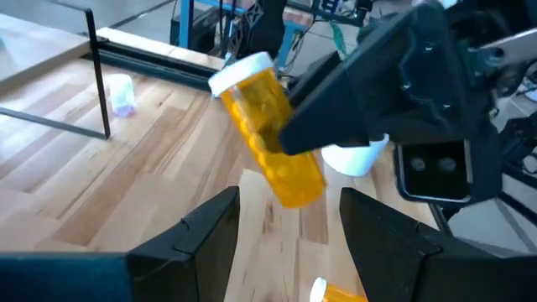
1. How is the orange vial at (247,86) positioned relative to the camera? Give its x, y, z in inches, where the axes are x right, y down, z forward.
(-0.4, -1.1, 4.6)
